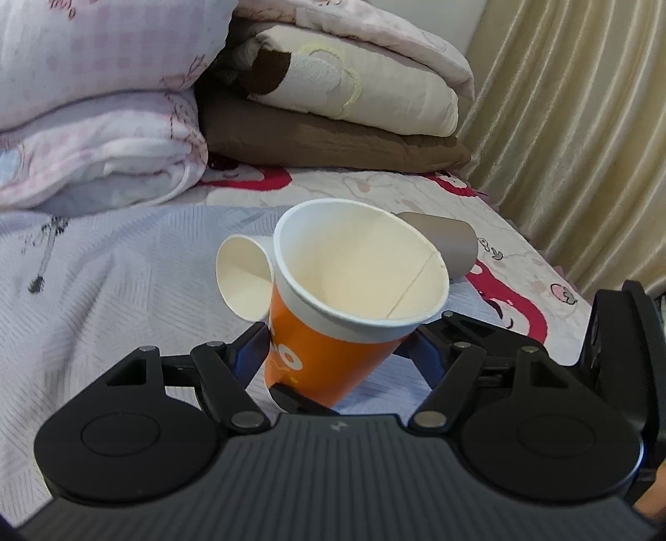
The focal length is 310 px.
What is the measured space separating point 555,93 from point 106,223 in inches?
49.22

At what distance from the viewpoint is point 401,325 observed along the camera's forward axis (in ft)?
0.358

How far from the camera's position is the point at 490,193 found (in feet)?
3.593

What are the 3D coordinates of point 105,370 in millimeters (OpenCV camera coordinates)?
(-168, 82, 166)

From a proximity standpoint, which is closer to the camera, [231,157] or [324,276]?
[324,276]

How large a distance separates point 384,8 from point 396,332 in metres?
1.104

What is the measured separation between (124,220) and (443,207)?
22.99 inches

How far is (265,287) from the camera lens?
0.226m

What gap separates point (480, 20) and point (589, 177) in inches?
33.95

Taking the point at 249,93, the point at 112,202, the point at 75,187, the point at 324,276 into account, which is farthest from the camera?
the point at 249,93

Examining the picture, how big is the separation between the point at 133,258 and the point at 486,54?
52.85 inches

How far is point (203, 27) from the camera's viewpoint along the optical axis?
24.6 cm

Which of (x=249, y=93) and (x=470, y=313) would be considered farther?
(x=249, y=93)

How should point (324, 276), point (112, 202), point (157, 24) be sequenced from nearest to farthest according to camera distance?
point (324, 276)
point (157, 24)
point (112, 202)

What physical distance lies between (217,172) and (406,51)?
0.434 meters

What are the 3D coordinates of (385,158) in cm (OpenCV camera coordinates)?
(10.1, -20.5, 61.8)

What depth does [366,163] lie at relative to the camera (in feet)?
1.993

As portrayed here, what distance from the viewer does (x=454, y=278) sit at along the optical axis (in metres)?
0.369

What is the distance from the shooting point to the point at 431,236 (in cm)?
32.9

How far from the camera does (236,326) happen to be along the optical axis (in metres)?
0.242

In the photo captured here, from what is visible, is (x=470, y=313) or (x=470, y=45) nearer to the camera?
(x=470, y=313)

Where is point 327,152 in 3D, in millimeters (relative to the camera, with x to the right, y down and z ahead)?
(-16, -190, 543)

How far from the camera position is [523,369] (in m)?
0.075
